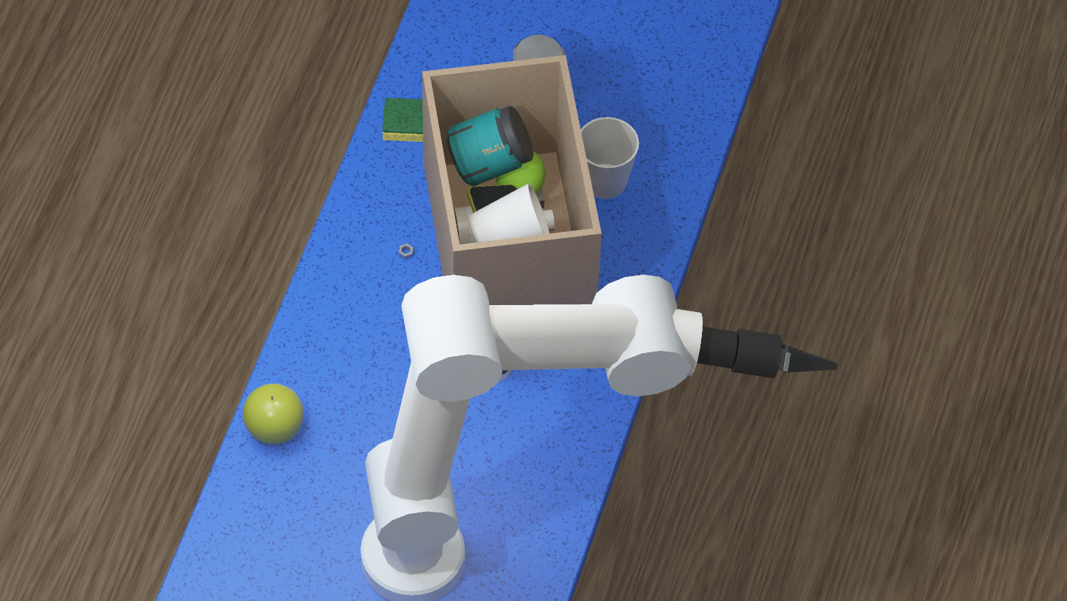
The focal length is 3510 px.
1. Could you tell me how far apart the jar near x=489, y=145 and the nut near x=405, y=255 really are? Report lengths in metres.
Just about 0.21 m.
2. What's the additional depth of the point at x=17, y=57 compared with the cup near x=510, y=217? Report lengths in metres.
By about 1.22 m.
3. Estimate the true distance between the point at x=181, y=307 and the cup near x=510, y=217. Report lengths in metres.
Looks like 1.10 m.
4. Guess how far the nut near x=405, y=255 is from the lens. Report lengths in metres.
It's about 4.92 m away.
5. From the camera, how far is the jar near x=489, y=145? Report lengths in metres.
The jar near x=489, y=145 sits about 4.83 m away.
